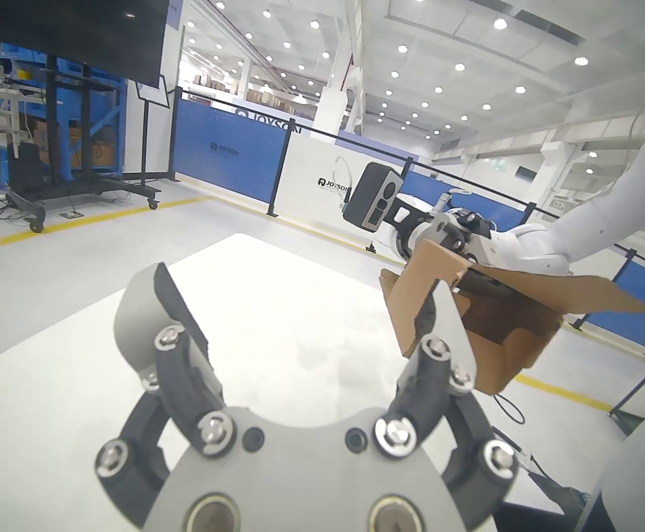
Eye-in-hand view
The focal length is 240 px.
<question>Compute the depth of the carton near (508,328) in camera coordinates.</question>
<answer>Close to 16.6 cm.</answer>
<question>Work out how far point (115,416) is from the camera's viewpoint.</question>
<answer>22.8 cm from the camera.</answer>
<question>Depth reading at point (412,284)?</question>
<answer>It's about 20.9 cm away.</answer>
<question>i need the depth for point (512,98)</question>
<answer>That's 435.8 cm.</answer>
<question>For this image, is the camera closer to point (110,97) or not, when compared with point (173,137)? (Y/N)</question>
<answer>Y</answer>
<question>In the actual world, point (78,276) is how far from the carton near (508,328)?</question>
<answer>They're about 169.7 cm apart.</answer>
<question>Which lies at a shorter distance from the camera: point (296,368) or point (78,276)?</question>
<answer>Point (296,368) is closer to the camera.</answer>
